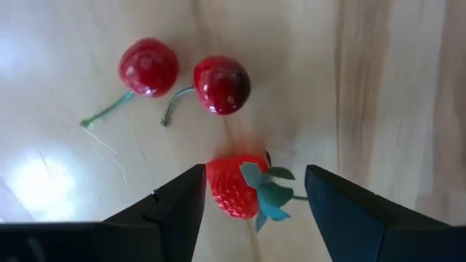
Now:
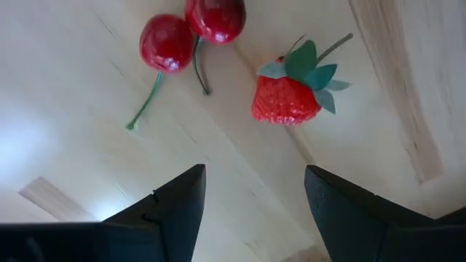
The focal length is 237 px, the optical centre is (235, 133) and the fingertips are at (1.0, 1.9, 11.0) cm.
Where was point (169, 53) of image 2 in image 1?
[146, 81]
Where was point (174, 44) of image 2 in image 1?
[154, 74]
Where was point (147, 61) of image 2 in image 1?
[122, 76]
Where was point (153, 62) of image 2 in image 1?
[128, 81]
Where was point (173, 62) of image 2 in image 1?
[148, 90]
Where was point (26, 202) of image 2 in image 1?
out of view
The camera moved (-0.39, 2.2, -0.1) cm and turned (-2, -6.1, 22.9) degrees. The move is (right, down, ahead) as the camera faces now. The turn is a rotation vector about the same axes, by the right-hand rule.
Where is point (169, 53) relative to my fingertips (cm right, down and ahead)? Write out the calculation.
Match in image 1: (146, 81)
Lens distortion: small
With the camera's turn undone = (146, 81) rotated by (2, 6.1, -22.9) degrees = (159, 107)
Shift in y = 107 - 53 = 54 px
Pixels from centre = 107 - 133 = -26 px
Depth = (focal length * move down - pixels from centre * move ahead) / shift = (237 * 2.2 - (-26) * (-0.1)) / 54 = (521.4 - 2.6) / 54 = 518.8 / 54 = 9.6 cm
Right of the camera = (x - centre x) * depth / focal length = (169 - 235) * 9.6 / 237 = -2.7 cm
Down from the camera = (y - centre y) * depth / focal length = (53 - 133) * 9.6 / 237 = -3.2 cm
Offset = (right, down, depth) - fingertips = (-2.7, -3.2, 9.6) - (1.0, 1.9, 11.0) = (-3.7, -5.1, -1.4) cm
Between the fingers? no
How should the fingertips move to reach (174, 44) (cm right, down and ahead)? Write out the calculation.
Match in image 1: (154, 74)
Lens distortion: small
With the camera's turn undone = (154, 74) rotated by (2, 6.1, -22.9) degrees = (163, 98)
Shift in y = 98 - 44 = 54 px
Pixels from centre = 98 - 133 = -35 px
Depth = (focal length * move down - pixels from centre * move ahead) / shift = (237 * 2.2 - (-35) * (-0.1)) / 54 = (521.4 - 3.5) / 54 = 517.9 / 54 = 9.6 cm
Right of the camera = (x - centre x) * depth / focal length = (174 - 235) * 9.6 / 237 = -2.5 cm
Down from the camera = (y - centre y) * depth / focal length = (44 - 133) * 9.6 / 237 = -3.6 cm
Offset = (right, down, depth) - fingertips = (-2.5, -3.6, 9.6) - (1.0, 1.9, 11.0) = (-3.5, -5.5, -1.4) cm
Between the fingers? no
